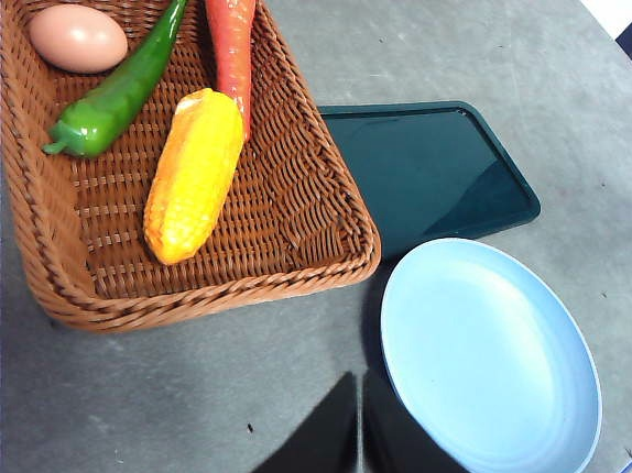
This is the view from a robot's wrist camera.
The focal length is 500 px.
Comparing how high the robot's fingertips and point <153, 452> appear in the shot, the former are higher.
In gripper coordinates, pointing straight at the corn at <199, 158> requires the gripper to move up.
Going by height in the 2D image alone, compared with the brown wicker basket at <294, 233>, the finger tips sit lower.
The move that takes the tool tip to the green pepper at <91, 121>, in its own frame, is 0.164 m left, 0.046 m up and 0.211 m forward.
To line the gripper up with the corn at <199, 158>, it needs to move 0.100 m left.
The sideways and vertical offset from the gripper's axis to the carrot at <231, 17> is 0.098 m left and 0.113 m up.
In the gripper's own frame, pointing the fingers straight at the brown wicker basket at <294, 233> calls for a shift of 0.049 m left and 0.035 m down.
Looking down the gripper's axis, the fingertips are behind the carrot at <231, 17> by 0.314 m.
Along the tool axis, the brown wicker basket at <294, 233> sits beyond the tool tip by 0.244 m.
